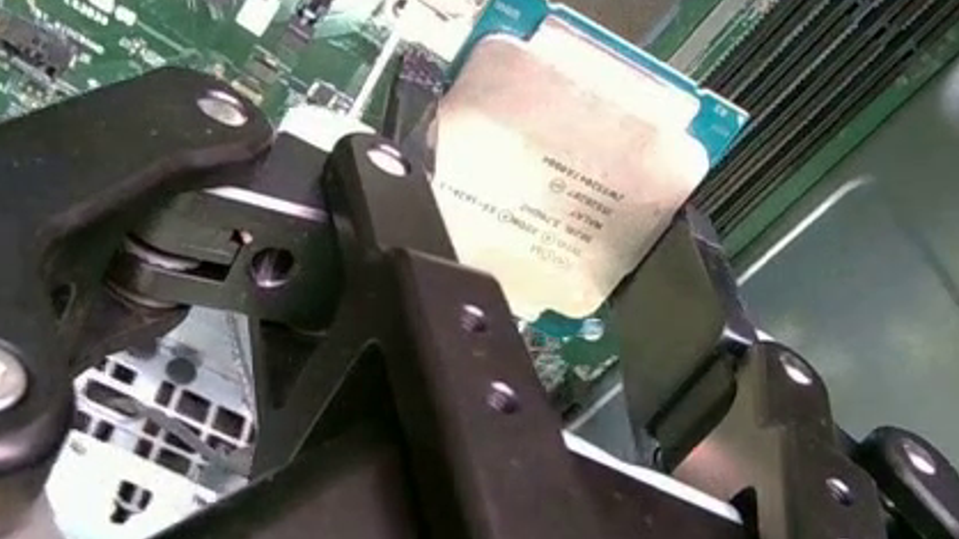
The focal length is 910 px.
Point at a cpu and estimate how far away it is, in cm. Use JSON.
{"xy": [565, 161], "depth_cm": 14.3}
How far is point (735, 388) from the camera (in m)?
0.123
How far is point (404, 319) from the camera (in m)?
0.084
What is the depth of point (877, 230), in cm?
22.4
